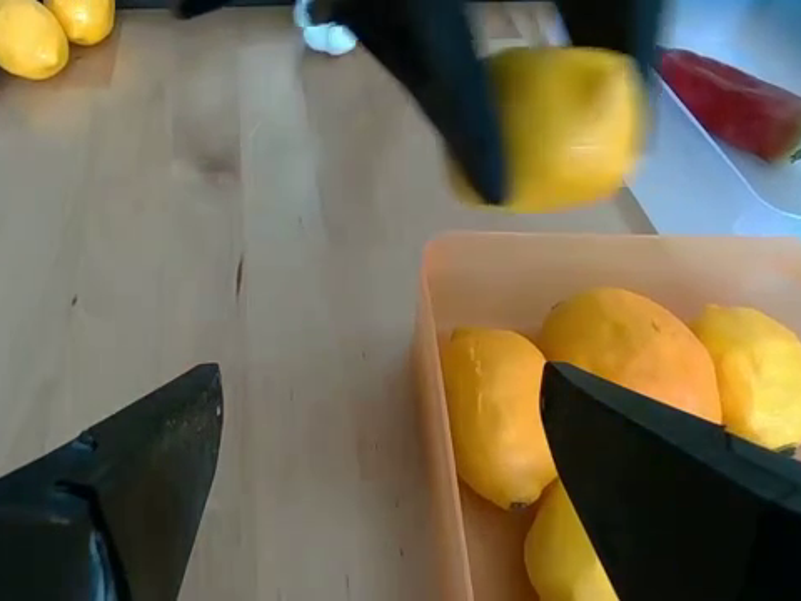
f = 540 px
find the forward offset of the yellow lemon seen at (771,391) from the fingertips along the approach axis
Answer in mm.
101 millimetres

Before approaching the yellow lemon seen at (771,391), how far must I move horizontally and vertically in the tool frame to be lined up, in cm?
Right: 17.4 centimetres; down: 5.8 centimetres

